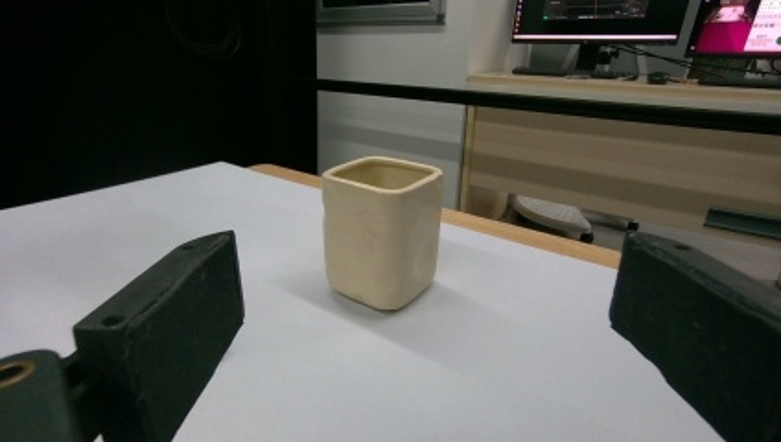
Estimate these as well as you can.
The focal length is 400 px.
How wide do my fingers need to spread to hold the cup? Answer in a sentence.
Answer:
In reality, the cup is 9.5 cm wide.
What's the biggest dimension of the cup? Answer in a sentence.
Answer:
End to end, the cup spans about 13.3 cm.
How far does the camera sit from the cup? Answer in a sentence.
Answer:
The range from the camera to the cup is 28.9 cm.
